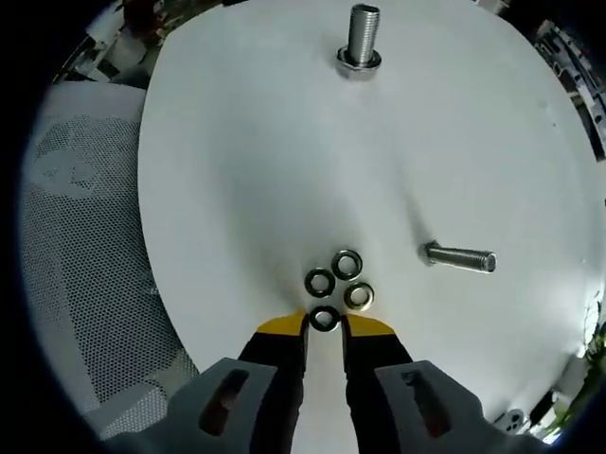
[request] How far back from the lens is the spot at x=465, y=124 (cm)?
[reply] 11.9 cm
[request] What distance separates the spot at x=162, y=209 from the camera (cm)?
[reply] 12.8 cm
[request] how far away is the spot at x=344, y=138 from the camera in this shot
Use cm.
[reply] 12.3 cm
[request] What is the distance between the camera and the spot at x=330, y=357 (cm)?
[reply] 11.8 cm
[request] What's the 3D distance the spot at x=328, y=288 to the spot at x=462, y=276 (cm)?
[reply] 9.8 cm
[request] Between the spot at x=325, y=362 and the spot at x=330, y=357, how far is it (cm)?
[reply] 0.6 cm
[request] What distance is the spot at x=328, y=288 from the camera at (cm)?
[reply] 11.9 cm
